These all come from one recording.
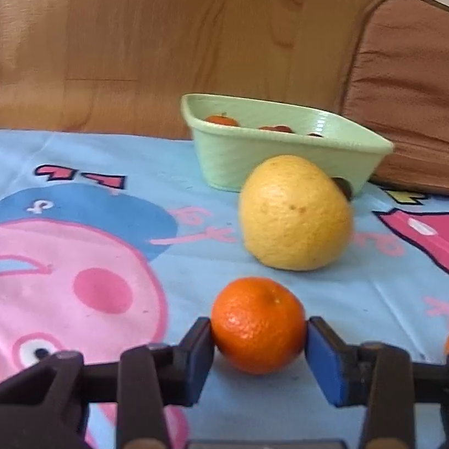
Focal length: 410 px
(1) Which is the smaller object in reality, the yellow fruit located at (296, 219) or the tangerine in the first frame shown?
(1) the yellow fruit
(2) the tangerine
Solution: 2
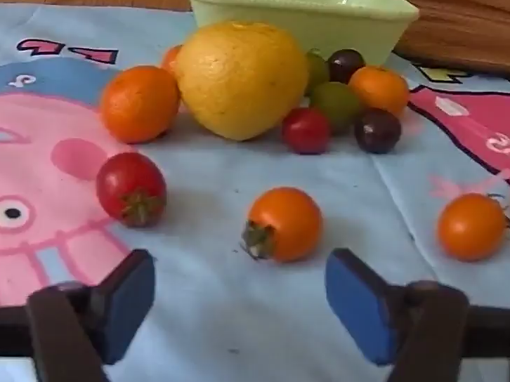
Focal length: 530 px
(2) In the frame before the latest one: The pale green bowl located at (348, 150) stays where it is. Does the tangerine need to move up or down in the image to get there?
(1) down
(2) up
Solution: 2
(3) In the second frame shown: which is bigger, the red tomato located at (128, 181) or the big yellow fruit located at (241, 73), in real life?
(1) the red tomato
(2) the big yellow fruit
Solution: 2
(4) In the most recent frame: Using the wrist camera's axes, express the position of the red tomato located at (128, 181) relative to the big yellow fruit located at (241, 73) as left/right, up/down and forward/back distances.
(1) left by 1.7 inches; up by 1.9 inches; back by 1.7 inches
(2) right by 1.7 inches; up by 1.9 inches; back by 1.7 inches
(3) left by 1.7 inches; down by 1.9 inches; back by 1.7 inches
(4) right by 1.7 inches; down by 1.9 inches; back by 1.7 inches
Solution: 3
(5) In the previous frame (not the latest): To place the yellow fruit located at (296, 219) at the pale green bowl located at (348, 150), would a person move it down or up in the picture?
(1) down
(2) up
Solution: 2
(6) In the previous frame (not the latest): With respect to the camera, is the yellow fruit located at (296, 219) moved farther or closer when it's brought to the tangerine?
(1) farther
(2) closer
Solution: 2
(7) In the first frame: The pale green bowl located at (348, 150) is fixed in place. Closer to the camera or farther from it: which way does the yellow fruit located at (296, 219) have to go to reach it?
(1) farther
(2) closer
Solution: 1
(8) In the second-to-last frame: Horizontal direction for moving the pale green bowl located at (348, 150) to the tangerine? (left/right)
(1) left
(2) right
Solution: 1
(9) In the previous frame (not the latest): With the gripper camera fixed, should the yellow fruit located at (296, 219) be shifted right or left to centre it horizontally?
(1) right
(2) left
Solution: 2
